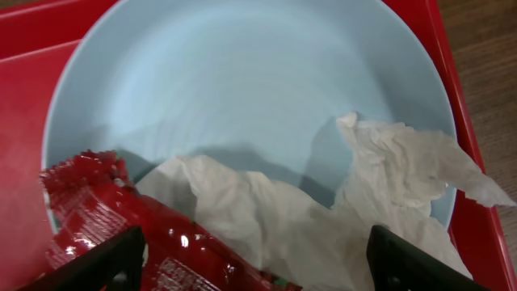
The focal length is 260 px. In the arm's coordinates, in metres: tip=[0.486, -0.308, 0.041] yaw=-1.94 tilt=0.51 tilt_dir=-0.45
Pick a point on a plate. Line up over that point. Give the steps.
Plate: pixel (223, 79)
Where the gripper would land: (254, 227)
Error right in the image ≈ -0.017 m
Error up in the image ≈ 0.071 m
Image right, in the arm's axes = (cos(yaw), sin(yaw)) = (cos(-1.94), sin(-1.94)) = (-0.361, -0.933)
Image up, in the arm's axes = (-sin(yaw), cos(yaw)) = (0.933, -0.361)
Move = error right × image right + error up × image up = -0.017 × (-0.361, -0.933) + 0.071 × (0.933, -0.361) = (0.072, -0.010) m
Goal = tip + move = (0.486, -0.308) + (0.072, -0.010) = (0.558, -0.318) m
Length of the move = √(0.072² + (-0.010)²) = 0.073 m
Lined up before the move (within 0.02 m)? 0.073 ≥ 0.02, so no
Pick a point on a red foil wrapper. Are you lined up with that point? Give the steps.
Red foil wrapper: pixel (98, 205)
Where the gripper would land: (254, 227)
Error right in the image ≈ -0.057 m
Error up in the image ≈ 0.012 m
Image right, in the arm's axes = (cos(yaw), sin(yaw)) = (cos(-1.94), sin(-1.94)) = (-0.361, -0.933)
Image up, in the arm's axes = (-sin(yaw), cos(yaw)) = (0.933, -0.361)
Move = error right × image right + error up × image up = -0.057 × (-0.361, -0.933) + 0.012 × (0.933, -0.361) = (0.032, 0.049) m
Goal = tip + move = (0.486, -0.308) + (0.032, 0.049) = (0.518, -0.259) m
Length of the move = √(0.032² + 0.049²) = 0.059 m
Lined up (within 0.02 m)? 0.059 ≥ 0.02, so no
